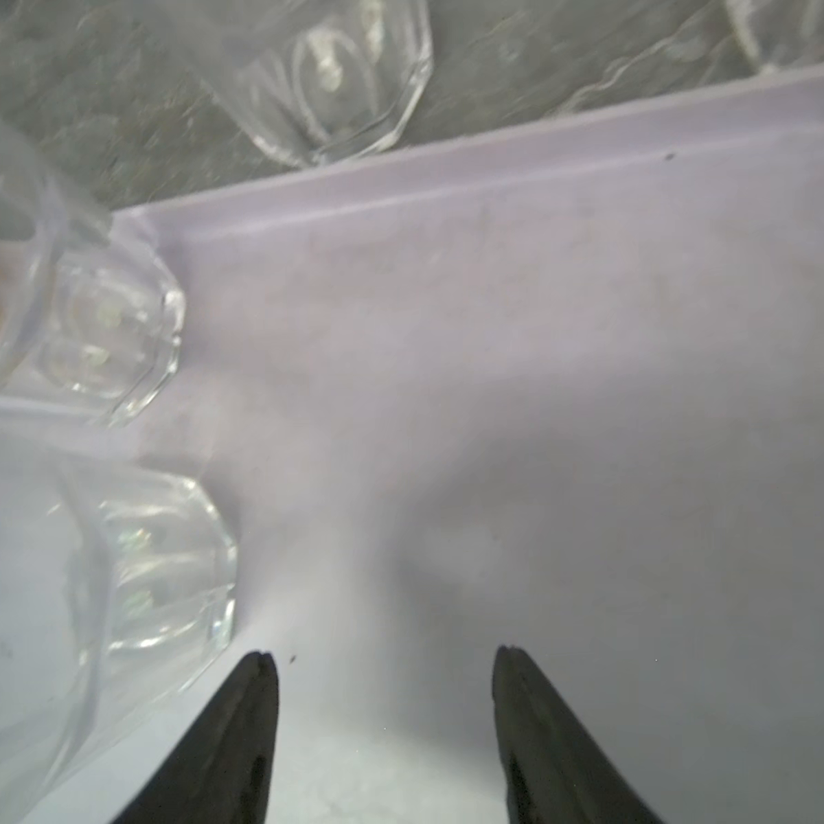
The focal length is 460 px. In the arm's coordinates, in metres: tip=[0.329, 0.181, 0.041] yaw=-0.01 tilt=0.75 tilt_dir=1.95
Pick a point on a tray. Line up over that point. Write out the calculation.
Tray: pixel (610, 390)
Spot straight below the gripper: (414, 636)
Offset right in the image ≈ 0.052 m
Offset up in the image ≈ 0.060 m
Image right, in the arm's axes = (cos(yaw), sin(yaw)) = (cos(-0.01), sin(-0.01)) = (1.000, -0.010)
Image up, in the arm's axes = (-sin(yaw), cos(yaw)) = (0.010, 1.000)
Move = offset right × image right + offset up × image up = 0.052 × (1.000, -0.010) + 0.060 × (0.010, 1.000) = (0.053, 0.059) m
New position = tip + move = (0.329, 0.181) + (0.053, 0.059) = (0.382, 0.240) m
Distance to move = √(0.053² + 0.059²) = 0.079 m
Lined up before the move (within 0.02 m)? 0.079 ≥ 0.02, so no
